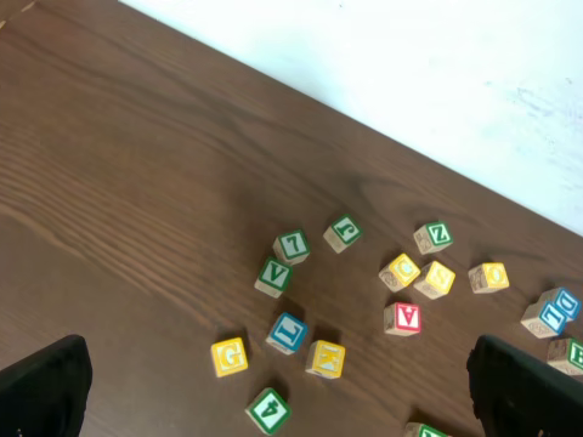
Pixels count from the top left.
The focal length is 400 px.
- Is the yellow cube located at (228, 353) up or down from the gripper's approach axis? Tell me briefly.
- The gripper should go down.
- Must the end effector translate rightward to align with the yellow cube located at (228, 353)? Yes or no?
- no
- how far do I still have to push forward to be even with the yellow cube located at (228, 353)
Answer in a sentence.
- The approach depth from the fingertips to the yellow cube located at (228, 353) is about 0.214 meters.
